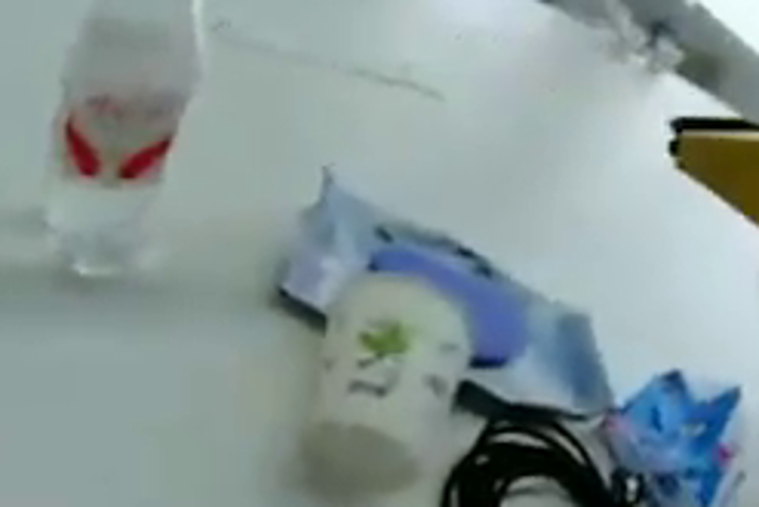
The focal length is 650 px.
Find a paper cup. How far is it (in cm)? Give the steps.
Location: (397, 333)
Edge pixels: (323, 371), (449, 399)
Apparent size = √((449 - 323)² + (399 - 371)²) = 129 px
Physical size ≈ 5.4 cm
Depth = focal length × physical size / apparent size = 650 × 5.4 / 129 = 27.2 cm
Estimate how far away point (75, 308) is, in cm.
27.7
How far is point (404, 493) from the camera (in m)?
0.298
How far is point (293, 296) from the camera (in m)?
0.331
